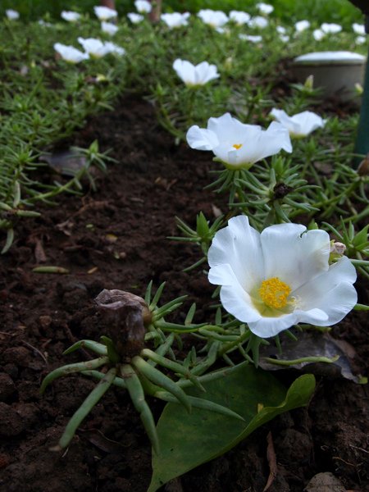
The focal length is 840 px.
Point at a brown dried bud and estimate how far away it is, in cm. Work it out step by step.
Location: (124, 321)
Opposite edges: (113, 289), (135, 354)
Apparent size = sqrt((135 - 113)**2 + (354 - 289)**2) = 69 px
Real size ~ 2.0 cm
Depth = focal length * real size / apparent size = 840 * 2.0 / 69 = 24.3 cm
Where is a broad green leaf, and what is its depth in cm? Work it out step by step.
Location: (218, 427)
Opposite edges: (152, 460), (312, 375)
Apparent size = sqrt((312 - 152)**2 + (460 - 375)**2) = 181 px
Real size ~ 5.9 cm
Depth = focal length * real size / apparent size = 840 * 5.9 / 181 = 27.4 cm
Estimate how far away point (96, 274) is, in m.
0.36
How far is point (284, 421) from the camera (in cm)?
28.9
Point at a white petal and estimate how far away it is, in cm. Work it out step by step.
Location: (239, 252)
Opposite edges: (228, 222), (252, 288)
Apparent size = sqrt((252 - 228)**2 + (288 - 222)**2) = 70 px
Real size ~ 2.2 cm
Depth = focal length * real size / apparent size = 840 * 2.2 / 70 = 26.4 cm
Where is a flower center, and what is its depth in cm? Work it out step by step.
Location: (275, 293)
Opposite edges: (263, 280), (284, 305)
Apparent size = sqrt((284 - 263)**2 + (305 - 280)**2) = 33 px
Real size ~ 1.0 cm
Depth = focal length * real size / apparent size = 840 * 1.0 / 33 = 25.5 cm
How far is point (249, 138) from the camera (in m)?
0.31
